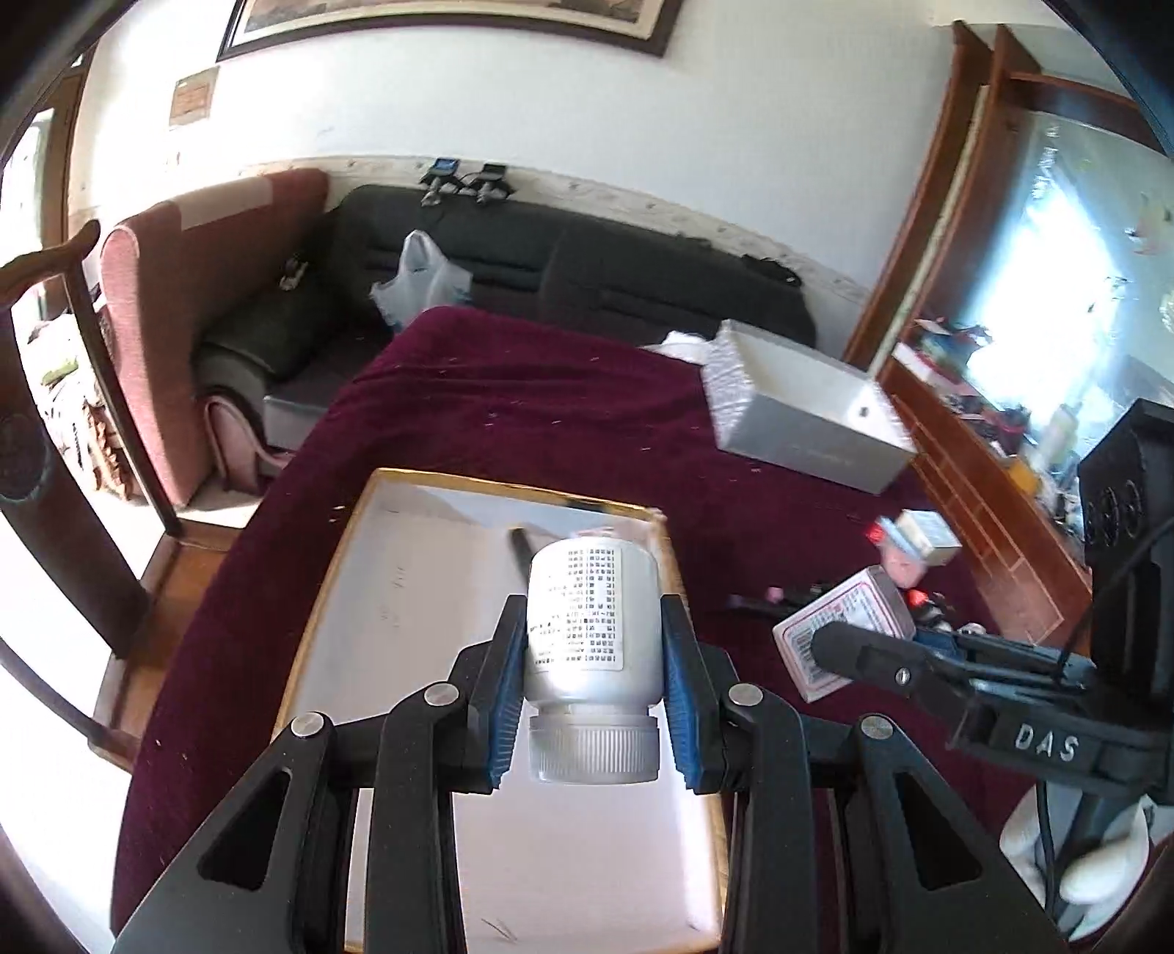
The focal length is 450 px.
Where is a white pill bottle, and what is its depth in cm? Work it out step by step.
Pixel: (593, 607)
Edge pixels: (526, 660), (661, 660)
Size in pixels = 661 − 526 = 135 px
Actual size ≈ 3.0 cm
Distance from the camera = focal length × actual size / size in pixels = 450 × 3.0 / 135 = 10.0 cm
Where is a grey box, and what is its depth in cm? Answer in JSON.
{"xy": [784, 405], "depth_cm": 46.8}
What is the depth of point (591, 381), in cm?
57.3
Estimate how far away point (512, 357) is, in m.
0.567
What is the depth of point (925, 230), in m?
1.129
